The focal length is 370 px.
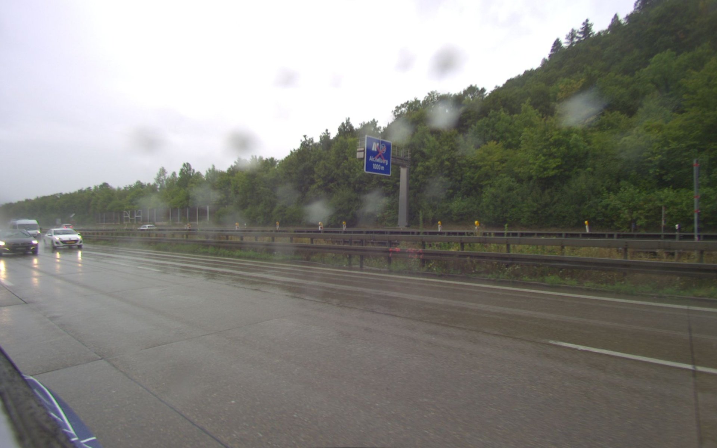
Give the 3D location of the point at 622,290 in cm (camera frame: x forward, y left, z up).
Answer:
(799, -578, -141)

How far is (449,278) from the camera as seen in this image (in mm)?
10681

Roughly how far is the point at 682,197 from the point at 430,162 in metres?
20.8

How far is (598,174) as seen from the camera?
101 ft

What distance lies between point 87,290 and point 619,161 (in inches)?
1423

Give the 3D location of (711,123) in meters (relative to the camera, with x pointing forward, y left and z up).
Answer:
(27.74, -26.68, 7.18)

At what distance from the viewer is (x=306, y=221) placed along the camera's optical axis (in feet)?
167

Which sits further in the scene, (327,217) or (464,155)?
(327,217)

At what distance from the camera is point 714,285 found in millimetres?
7302

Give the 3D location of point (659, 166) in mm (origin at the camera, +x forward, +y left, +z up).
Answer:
(27664, -22738, 4043)

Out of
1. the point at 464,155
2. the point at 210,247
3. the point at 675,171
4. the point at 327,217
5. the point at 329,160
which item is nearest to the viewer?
the point at 210,247

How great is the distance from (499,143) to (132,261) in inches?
1636

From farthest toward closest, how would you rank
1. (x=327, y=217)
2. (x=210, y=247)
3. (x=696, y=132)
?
(x=327, y=217)
(x=696, y=132)
(x=210, y=247)

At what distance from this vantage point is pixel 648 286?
785cm

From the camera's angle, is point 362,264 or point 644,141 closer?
point 362,264

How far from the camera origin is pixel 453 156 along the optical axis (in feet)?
130

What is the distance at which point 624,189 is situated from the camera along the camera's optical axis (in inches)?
1118

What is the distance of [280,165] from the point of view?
68.4m

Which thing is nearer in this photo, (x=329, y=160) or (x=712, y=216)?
(x=712, y=216)

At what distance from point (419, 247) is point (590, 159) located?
86.4 feet

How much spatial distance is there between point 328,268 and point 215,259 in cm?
894

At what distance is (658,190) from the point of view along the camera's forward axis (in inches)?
1054

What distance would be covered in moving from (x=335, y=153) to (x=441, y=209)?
64.5 ft
